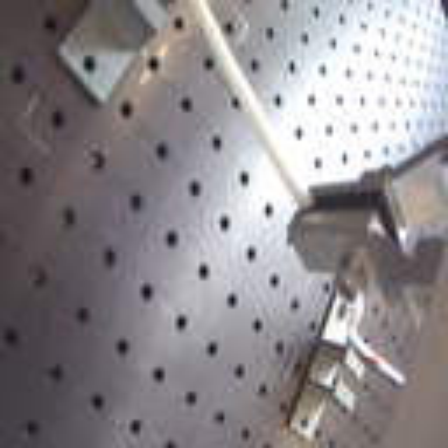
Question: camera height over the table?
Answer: 171 mm.

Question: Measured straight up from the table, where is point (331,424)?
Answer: 0 mm.

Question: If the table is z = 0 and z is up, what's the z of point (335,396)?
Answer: 27 mm.

